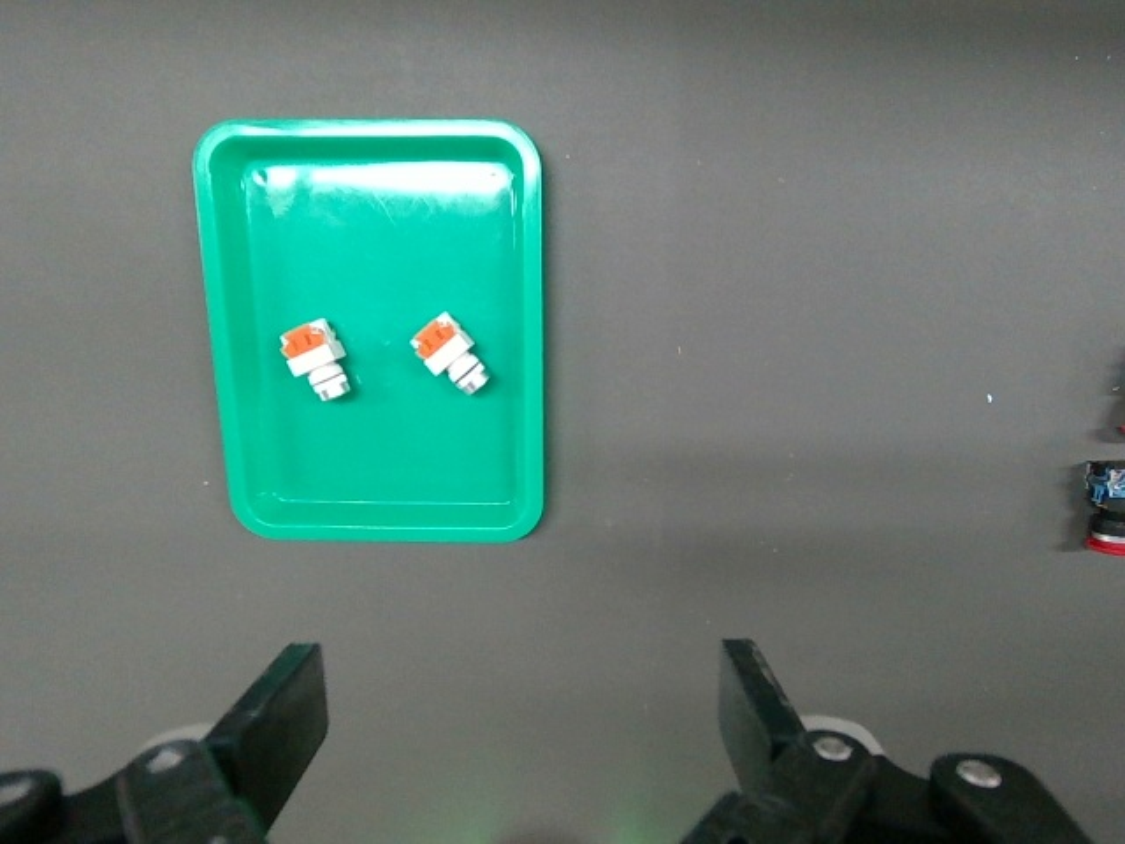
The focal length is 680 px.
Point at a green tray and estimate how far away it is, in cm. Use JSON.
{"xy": [373, 227], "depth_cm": 54.4}
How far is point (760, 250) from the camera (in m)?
0.542
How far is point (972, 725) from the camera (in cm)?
63.4
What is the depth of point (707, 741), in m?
0.644
